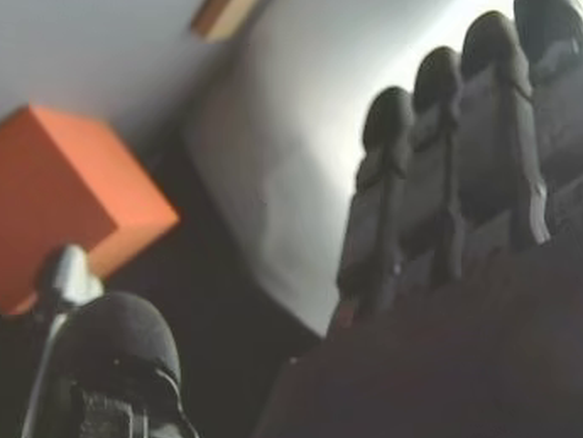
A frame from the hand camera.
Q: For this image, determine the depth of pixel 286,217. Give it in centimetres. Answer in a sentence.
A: It's roughly 55.3 cm from the lens.
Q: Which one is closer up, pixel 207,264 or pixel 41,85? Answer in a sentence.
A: The nearer one is pixel 41,85.
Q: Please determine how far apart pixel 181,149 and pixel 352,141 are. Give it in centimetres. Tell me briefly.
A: Best guess: 21.0 cm.
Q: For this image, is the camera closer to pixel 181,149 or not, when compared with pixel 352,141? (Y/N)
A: N
